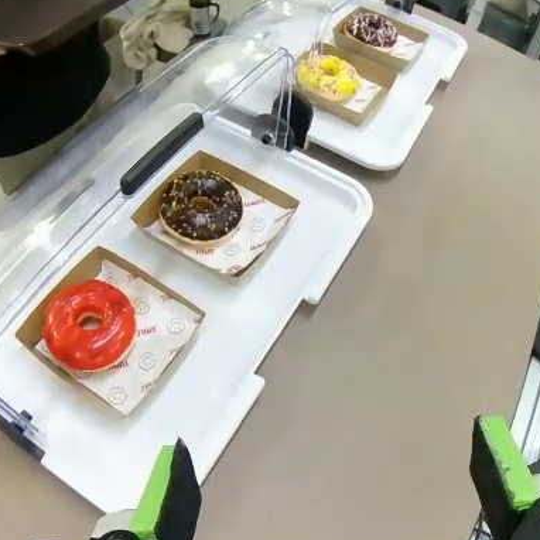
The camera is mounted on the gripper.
To move the red-glazed donut at pixel (86, 348) to the centre of the picture, should it be slid left or right?
right

A scan reads the image's pixels row by row starting from the bottom. Which does it reach first, the red-glazed donut at pixel (86, 348) or the yellow donut at pixel (325, 75)?
the red-glazed donut

A box must be placed so both the yellow donut at pixel (325, 75) and the chocolate donut at pixel (200, 207) are to its left in the image. Which one should it sit just beside, the chocolate donut at pixel (200, 207) or the yellow donut at pixel (325, 75)?
the yellow donut

A person stands opposite the camera, facing it. Is 'reach left from the red-glazed donut at pixel (86, 348)' the right advice for getting the yellow donut at pixel (325, 75)?
yes

